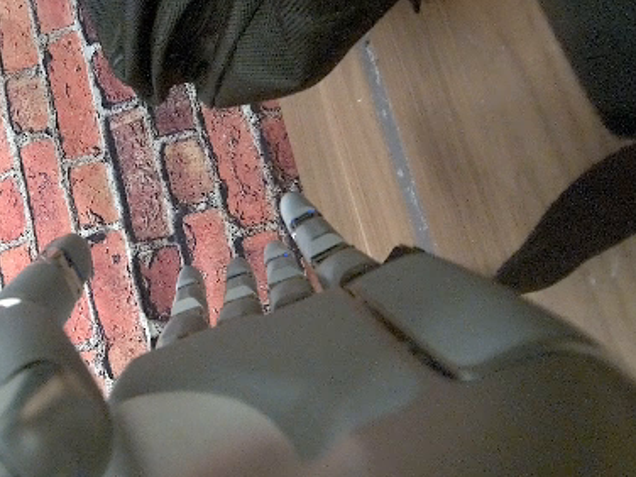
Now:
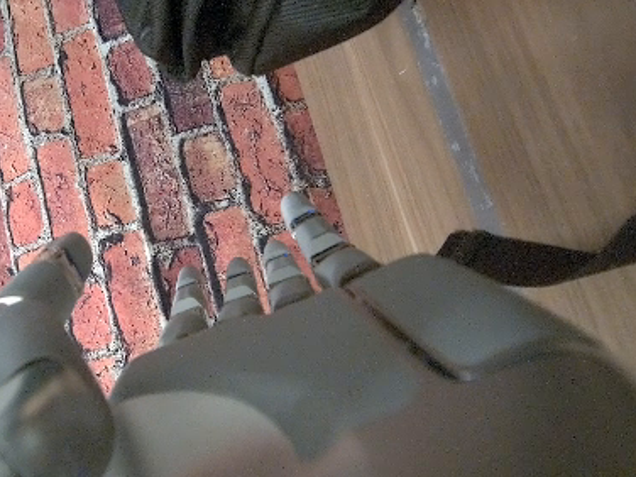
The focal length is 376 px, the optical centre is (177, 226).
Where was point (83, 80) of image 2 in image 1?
[68, 81]
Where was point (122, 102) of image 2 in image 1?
[106, 105]
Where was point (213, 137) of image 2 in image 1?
[193, 142]
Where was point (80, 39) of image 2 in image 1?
[65, 41]
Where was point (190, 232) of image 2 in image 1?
[169, 233]
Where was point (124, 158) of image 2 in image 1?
[107, 159]
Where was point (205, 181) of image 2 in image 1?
[185, 185]
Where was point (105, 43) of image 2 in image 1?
[90, 45]
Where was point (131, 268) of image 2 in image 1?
[112, 266]
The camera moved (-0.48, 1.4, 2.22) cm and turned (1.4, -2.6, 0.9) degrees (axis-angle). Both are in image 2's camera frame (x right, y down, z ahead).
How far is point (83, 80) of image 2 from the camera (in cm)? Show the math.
Match in image 1: (68, 81)
Lens distortion: small, but non-square pixels can throw off triangulation
Depth by eye ≈ 55.4 cm
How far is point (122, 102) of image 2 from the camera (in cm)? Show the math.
Match in image 1: (106, 105)
Lens distortion: small, but non-square pixels can throw off triangulation
Depth by eye ≈ 53.6 cm
